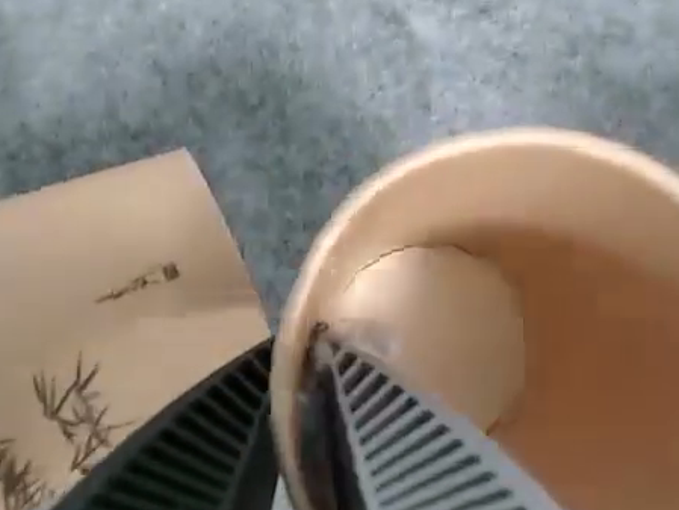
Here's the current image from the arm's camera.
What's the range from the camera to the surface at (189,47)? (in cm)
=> 18.8 centimeters
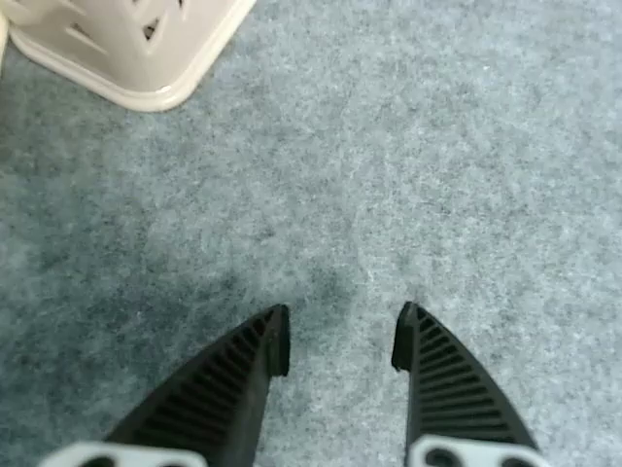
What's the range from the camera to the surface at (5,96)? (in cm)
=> 15.1 centimeters
